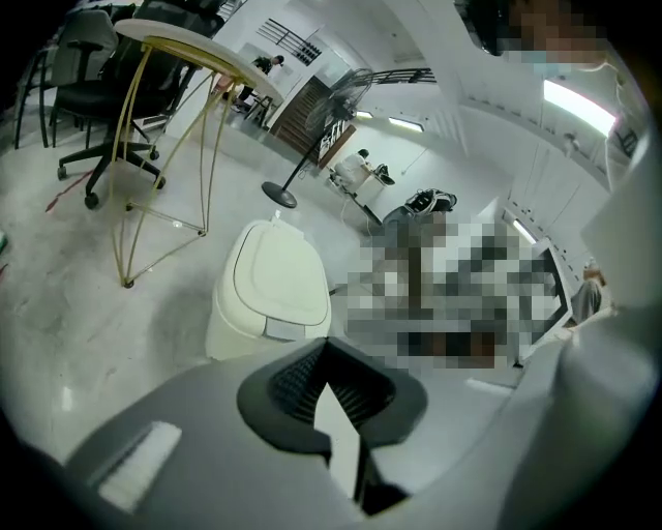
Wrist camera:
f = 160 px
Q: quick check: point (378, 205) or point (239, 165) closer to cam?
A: Point (239, 165).
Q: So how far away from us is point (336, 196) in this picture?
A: 223 centimeters.
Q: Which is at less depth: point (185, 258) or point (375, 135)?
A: Point (185, 258).
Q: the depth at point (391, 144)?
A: 345 centimeters.
